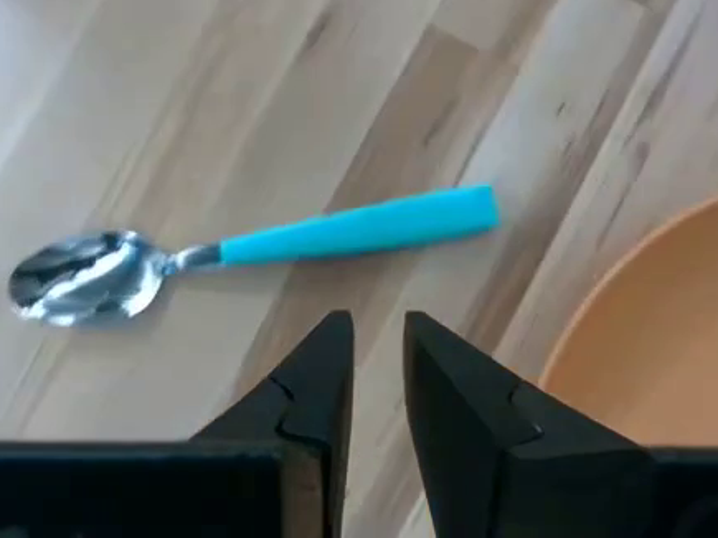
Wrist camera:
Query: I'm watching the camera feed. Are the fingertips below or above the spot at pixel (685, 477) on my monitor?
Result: above
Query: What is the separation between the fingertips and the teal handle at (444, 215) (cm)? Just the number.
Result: 11.2
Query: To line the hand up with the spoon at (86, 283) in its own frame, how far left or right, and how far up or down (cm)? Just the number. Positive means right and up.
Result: [-11.5, -3.4]
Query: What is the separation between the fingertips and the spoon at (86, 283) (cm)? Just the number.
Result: 15.9
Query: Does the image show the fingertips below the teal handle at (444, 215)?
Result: yes
